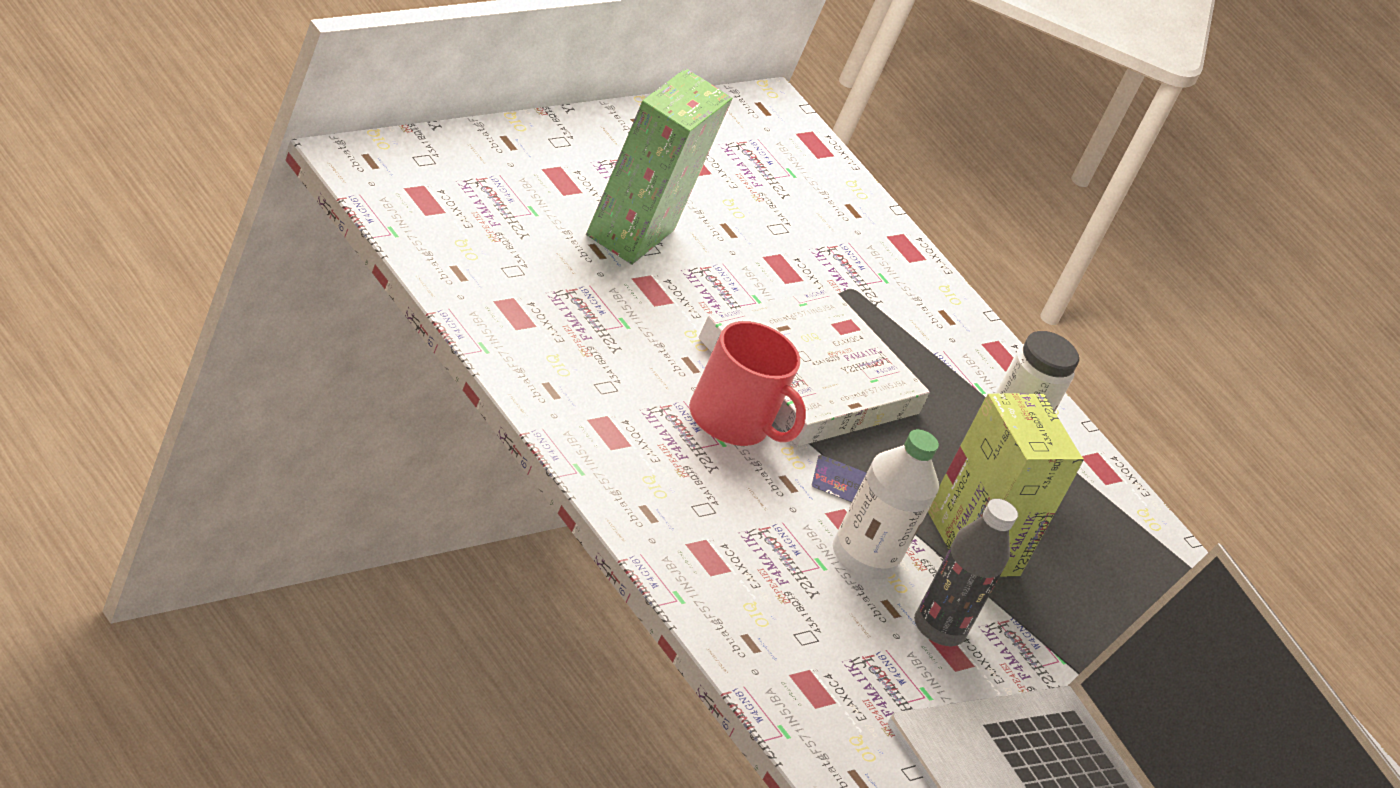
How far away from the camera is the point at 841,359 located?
154.66 inches

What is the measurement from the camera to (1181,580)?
365.4 centimetres

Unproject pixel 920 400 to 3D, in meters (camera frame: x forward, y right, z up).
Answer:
(3.939, 0.226, -0.007)

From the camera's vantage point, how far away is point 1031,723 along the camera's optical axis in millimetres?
3630

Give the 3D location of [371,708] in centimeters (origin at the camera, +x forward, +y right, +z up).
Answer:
(439.7, -37.6, -36.0)

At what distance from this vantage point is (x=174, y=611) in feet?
14.45

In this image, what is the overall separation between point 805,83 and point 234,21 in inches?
35.22

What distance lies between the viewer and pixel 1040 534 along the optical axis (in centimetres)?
377.6

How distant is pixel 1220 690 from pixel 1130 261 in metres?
2.13

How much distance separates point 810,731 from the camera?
3.53 m

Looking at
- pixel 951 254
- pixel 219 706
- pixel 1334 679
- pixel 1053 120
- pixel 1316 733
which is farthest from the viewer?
pixel 1053 120

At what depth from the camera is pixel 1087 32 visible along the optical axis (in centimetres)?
518.8

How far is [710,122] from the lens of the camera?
392.7 centimetres

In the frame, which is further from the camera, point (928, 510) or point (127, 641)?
point (127, 641)

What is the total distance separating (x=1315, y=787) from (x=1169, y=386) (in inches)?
77.93

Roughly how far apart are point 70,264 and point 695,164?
1.15 metres

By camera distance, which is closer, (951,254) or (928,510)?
(928,510)
